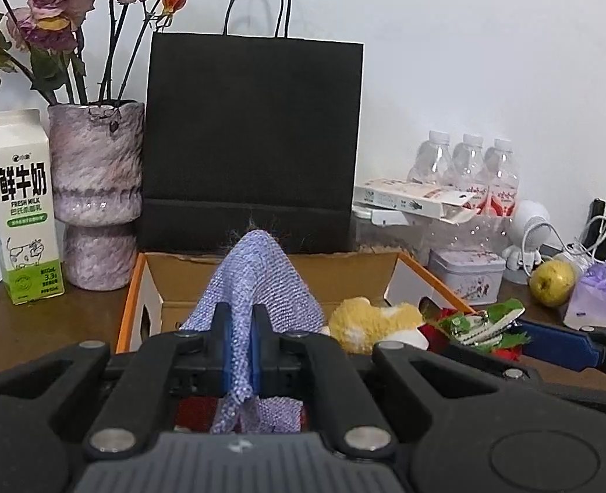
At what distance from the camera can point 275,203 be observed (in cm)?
51.4

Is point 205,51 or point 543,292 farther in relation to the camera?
point 543,292

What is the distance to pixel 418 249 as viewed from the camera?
1.907 ft

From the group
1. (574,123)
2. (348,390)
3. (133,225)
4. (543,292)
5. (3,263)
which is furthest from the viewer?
(574,123)

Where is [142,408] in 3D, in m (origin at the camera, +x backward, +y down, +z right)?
(-0.067, 0.028, -0.026)

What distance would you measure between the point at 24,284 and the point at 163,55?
324 millimetres

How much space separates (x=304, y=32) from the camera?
0.553m

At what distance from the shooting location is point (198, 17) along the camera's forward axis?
52.1cm

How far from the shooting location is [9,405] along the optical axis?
59 mm

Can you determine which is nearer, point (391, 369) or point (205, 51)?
point (391, 369)

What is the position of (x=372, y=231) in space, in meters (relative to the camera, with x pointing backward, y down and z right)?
(-0.556, -0.019, 0.090)

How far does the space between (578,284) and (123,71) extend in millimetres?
690

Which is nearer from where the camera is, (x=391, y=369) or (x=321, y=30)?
(x=391, y=369)

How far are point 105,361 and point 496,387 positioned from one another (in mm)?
84

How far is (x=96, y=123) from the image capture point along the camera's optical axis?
43.4 cm

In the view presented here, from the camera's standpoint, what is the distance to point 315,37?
1.829 feet

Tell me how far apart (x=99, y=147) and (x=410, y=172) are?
17.58 inches

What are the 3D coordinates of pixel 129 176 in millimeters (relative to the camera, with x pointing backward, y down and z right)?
(-483, -82, -206)

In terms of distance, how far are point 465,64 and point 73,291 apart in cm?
65.8

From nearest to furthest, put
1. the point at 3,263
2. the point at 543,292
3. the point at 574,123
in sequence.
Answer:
the point at 3,263, the point at 543,292, the point at 574,123

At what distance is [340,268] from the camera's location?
541mm

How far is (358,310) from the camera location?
17.34 inches

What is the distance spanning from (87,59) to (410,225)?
498 mm
